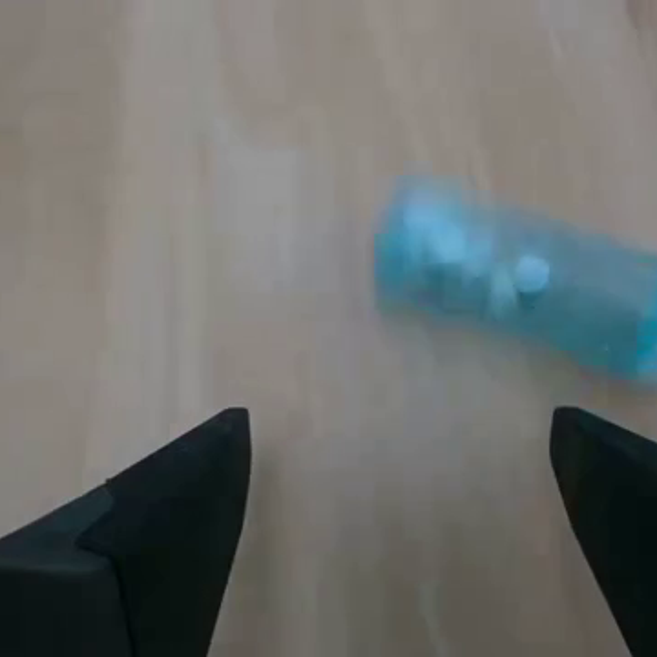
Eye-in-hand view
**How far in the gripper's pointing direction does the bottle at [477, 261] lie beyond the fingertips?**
Approx. 35 millimetres.

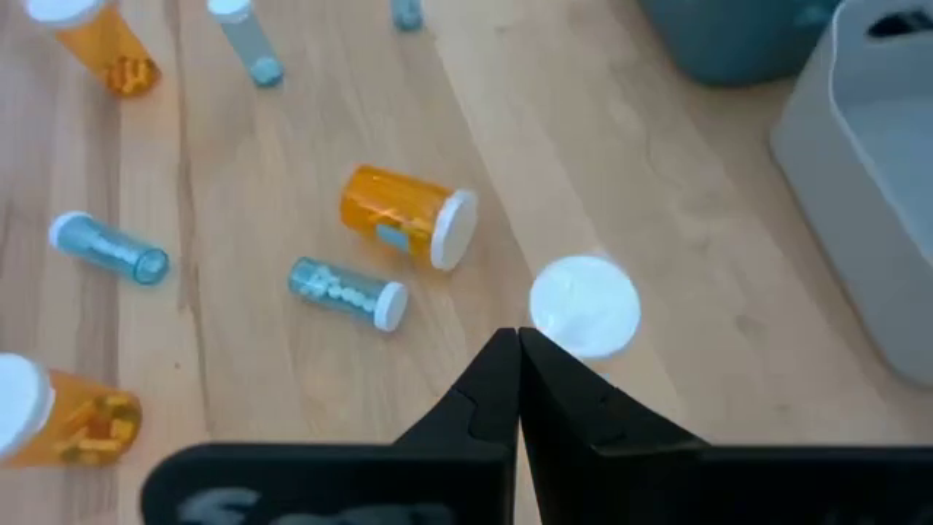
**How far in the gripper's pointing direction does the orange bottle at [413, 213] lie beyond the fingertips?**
Approx. 144 millimetres.

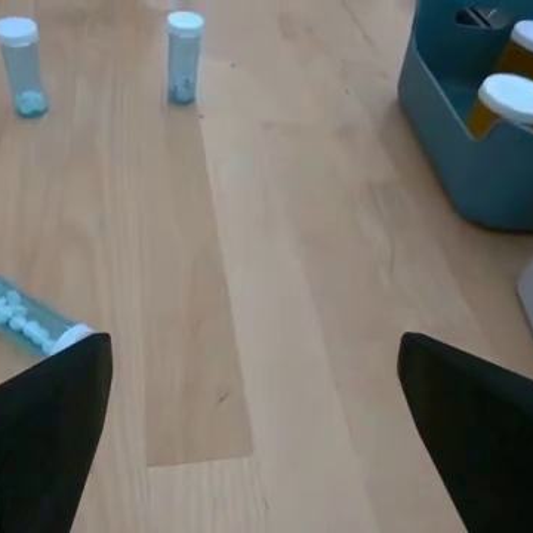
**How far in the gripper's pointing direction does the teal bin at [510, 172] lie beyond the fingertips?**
Approx. 184 millimetres.

